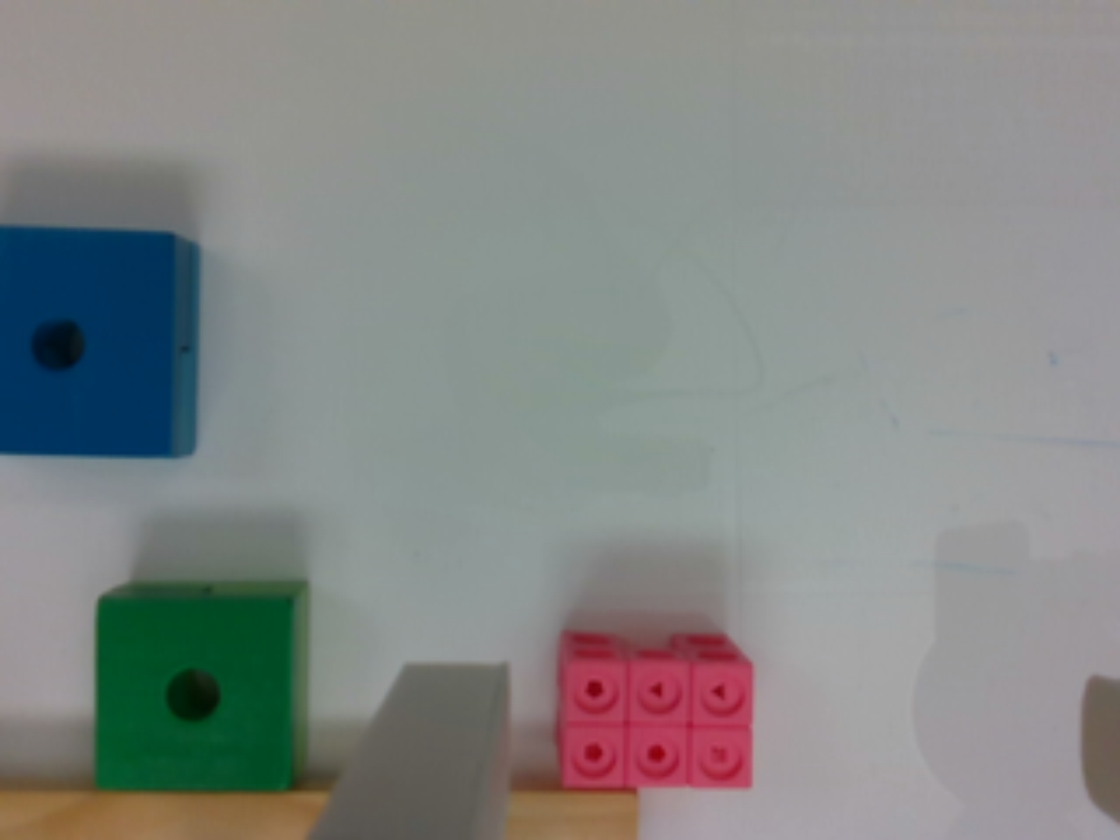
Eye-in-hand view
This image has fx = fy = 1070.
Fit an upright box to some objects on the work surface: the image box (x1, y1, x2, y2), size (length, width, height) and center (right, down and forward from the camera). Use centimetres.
1. pink plastic cubes: [556, 630, 752, 788], [5.9, 4.2, 3.9], [2.9, 9.2, 35.2] cm
2. green cube block: [94, 581, 308, 791], [6.3, 6.2, 2.9], [-11.2, 8.3, 35.0] cm

